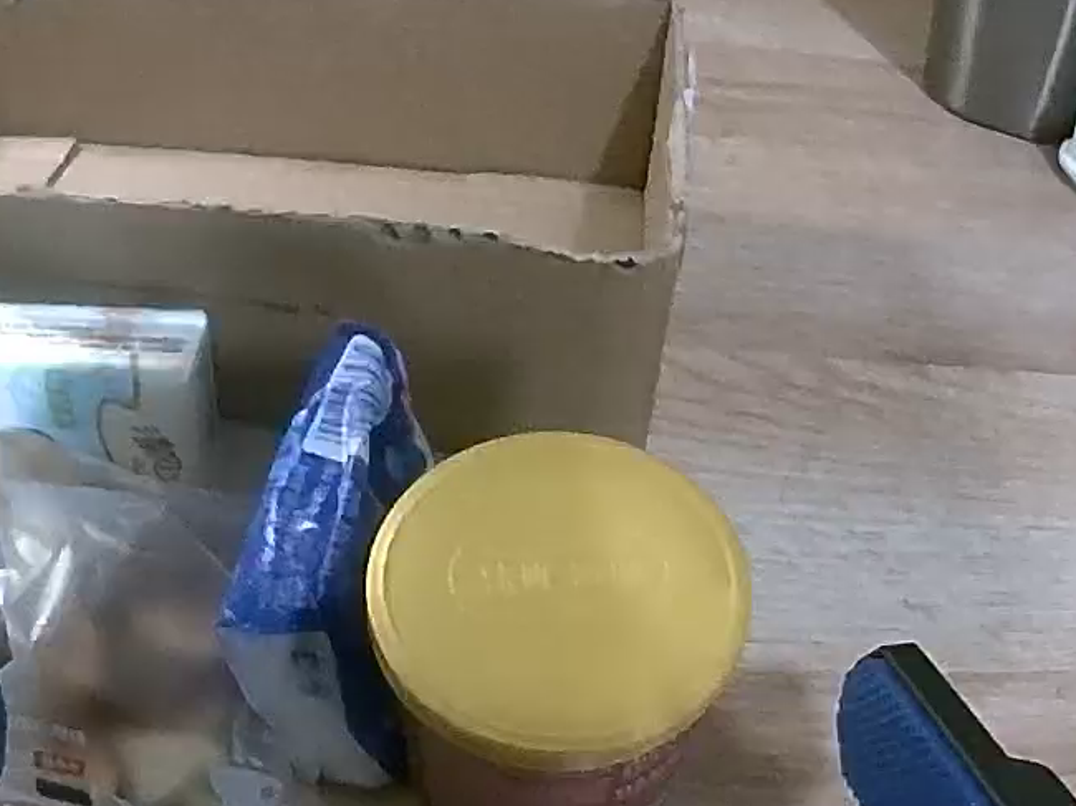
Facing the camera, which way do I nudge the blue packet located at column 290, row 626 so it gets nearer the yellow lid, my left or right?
left
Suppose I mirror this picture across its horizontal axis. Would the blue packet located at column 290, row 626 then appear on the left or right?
left
